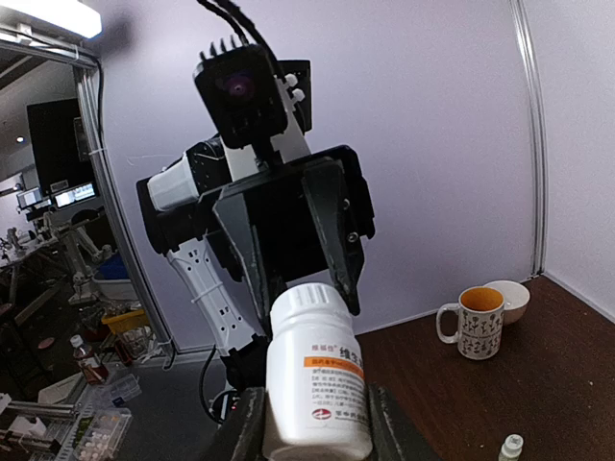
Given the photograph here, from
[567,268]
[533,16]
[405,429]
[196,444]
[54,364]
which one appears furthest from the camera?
[54,364]

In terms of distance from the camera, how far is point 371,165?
2.174ft

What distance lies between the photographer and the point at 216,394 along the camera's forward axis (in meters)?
0.593

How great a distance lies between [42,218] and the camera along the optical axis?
9.632ft

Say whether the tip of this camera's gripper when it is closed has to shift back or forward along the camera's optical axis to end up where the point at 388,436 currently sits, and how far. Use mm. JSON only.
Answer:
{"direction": "back", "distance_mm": 27}

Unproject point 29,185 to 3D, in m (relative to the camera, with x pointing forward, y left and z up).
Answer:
(2.954, 3.497, 0.522)

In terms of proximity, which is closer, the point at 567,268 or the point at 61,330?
the point at 567,268

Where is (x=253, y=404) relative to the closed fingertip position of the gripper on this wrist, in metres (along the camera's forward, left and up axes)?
(-0.012, 0.018, 0.006)

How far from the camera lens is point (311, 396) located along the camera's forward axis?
0.261ft

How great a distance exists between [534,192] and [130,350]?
1168 millimetres

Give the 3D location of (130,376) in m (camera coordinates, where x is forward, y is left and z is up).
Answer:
(0.651, 0.441, -0.359)

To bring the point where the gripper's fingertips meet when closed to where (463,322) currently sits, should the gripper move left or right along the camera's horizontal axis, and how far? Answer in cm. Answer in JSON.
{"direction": "right", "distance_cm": 27.2}

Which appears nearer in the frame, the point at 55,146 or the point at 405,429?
the point at 405,429

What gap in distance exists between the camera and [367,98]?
0.622 meters

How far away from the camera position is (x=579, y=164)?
0.561 meters

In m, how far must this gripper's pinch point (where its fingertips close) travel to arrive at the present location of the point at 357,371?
0.016

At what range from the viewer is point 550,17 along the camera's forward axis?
497 millimetres

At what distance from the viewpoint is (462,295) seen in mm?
553

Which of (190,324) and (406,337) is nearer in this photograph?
(406,337)

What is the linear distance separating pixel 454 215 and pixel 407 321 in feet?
0.878

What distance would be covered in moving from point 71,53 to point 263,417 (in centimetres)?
68.8

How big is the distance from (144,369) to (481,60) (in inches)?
43.42

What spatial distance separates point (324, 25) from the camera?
0.571 meters

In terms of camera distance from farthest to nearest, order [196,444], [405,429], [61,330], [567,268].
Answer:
[61,330] > [567,268] > [196,444] > [405,429]

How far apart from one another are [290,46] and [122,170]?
17.30 inches

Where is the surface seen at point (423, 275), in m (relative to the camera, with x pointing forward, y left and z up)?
(0.744, -0.266, -0.113)

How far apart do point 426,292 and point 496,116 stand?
46.1 centimetres
